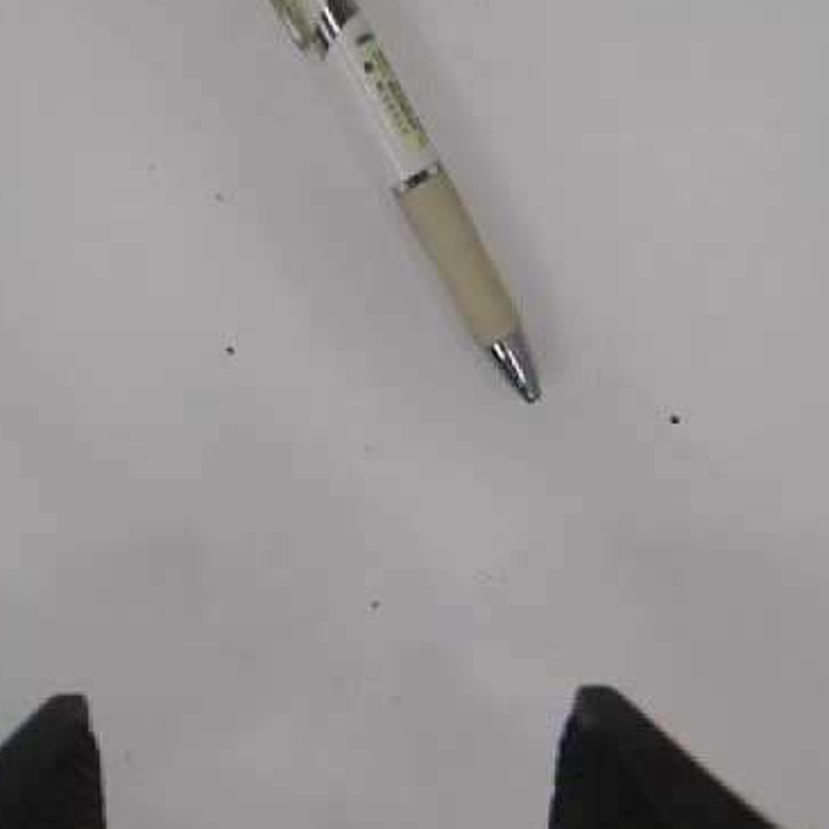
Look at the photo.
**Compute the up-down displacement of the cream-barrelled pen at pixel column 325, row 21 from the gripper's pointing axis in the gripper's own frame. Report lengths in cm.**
Up: 6.6 centimeters

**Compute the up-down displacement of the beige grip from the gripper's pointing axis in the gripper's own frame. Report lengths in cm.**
Up: 2.9 centimeters

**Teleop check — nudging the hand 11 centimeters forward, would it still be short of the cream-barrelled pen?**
Yes

